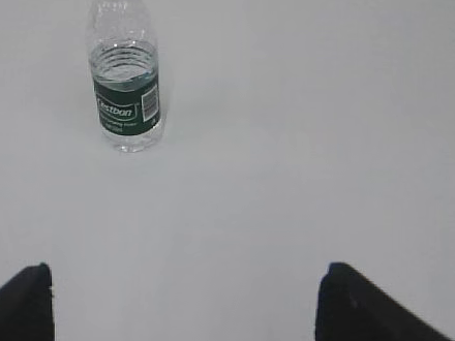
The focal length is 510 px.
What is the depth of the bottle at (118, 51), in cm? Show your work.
Real span ≈ 5.7 cm
Edges: (88, 54), (157, 49)
Span in pixels = √((157 - 88)² + (54 - 49)²) = 69 px
Distance = focal length × real span / span in pixels = 510 × 5.7 / 69 = 42.1 cm
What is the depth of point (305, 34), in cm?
60.0
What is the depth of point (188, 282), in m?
0.388
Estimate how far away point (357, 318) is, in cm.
9.4
